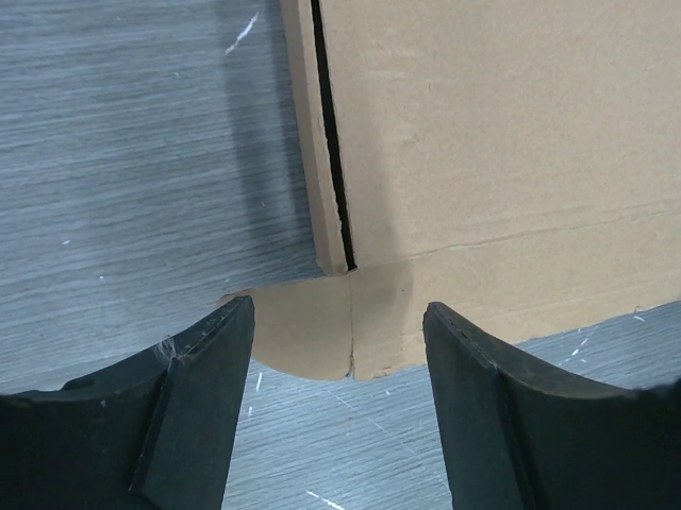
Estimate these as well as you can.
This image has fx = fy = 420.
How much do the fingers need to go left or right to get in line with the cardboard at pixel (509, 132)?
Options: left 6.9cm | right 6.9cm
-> right 6.9cm
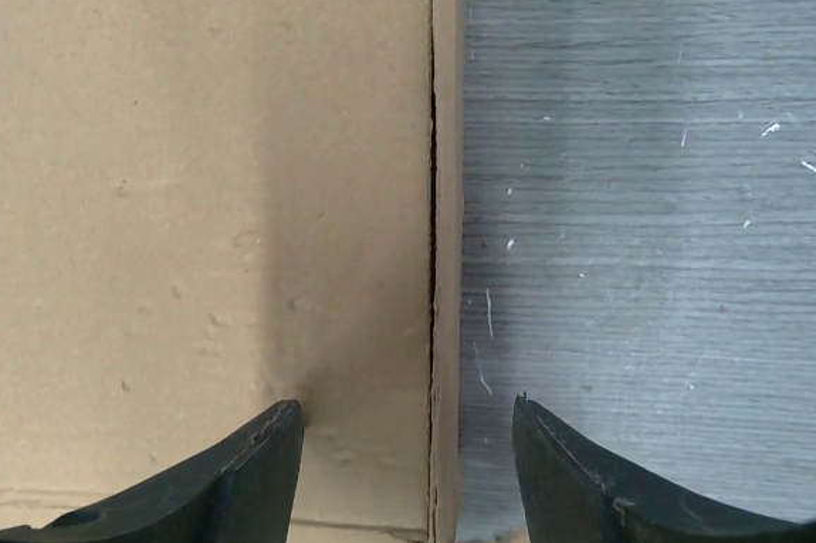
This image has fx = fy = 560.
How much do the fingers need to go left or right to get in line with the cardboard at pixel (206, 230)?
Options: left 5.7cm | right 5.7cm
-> left 5.7cm
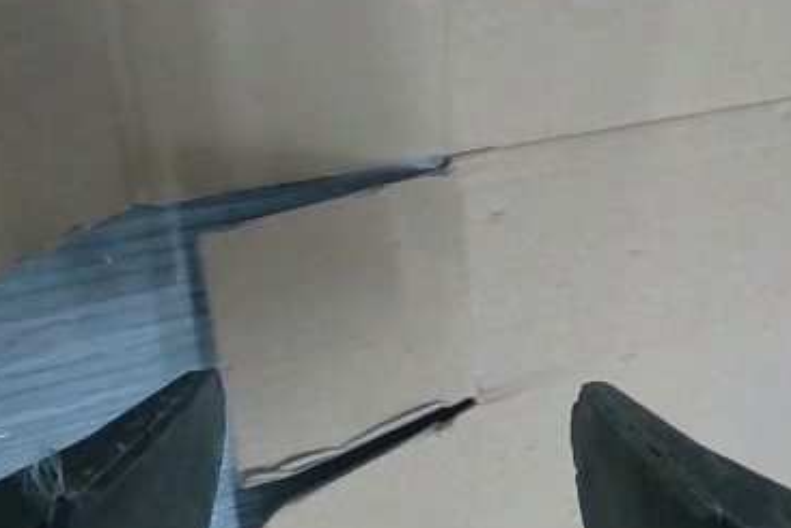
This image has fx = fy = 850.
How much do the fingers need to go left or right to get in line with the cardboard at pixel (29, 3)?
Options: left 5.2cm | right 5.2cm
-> left 5.2cm
